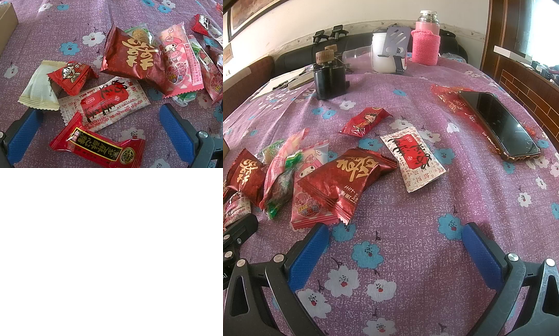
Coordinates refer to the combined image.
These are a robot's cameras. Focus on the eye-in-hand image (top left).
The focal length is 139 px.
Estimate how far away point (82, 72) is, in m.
0.117
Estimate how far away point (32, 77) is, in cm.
10.8
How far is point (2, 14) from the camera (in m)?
0.168
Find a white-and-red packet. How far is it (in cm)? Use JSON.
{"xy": [105, 104], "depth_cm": 10.6}
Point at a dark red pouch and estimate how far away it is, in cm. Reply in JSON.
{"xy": [130, 54], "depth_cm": 11.4}
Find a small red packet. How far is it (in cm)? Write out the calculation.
Pixel: (71, 78)
Opposite edges: (59, 86), (85, 64)
Span in pixels = sqrt((85 - 59)^2 + (86 - 64)^2) = 34 px
Physical span: about 3.0 cm
Distance from the camera = focal length * physical span / span in pixels = 139 * 3.0 / 34 = 12.3 cm
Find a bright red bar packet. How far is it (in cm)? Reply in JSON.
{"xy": [98, 153], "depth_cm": 7.7}
